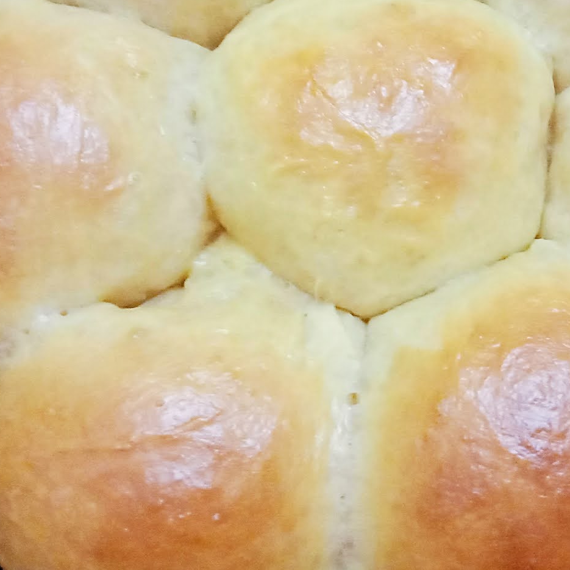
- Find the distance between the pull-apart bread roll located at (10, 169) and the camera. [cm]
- 27.7 centimetres
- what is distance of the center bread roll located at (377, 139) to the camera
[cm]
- 27.4 centimetres
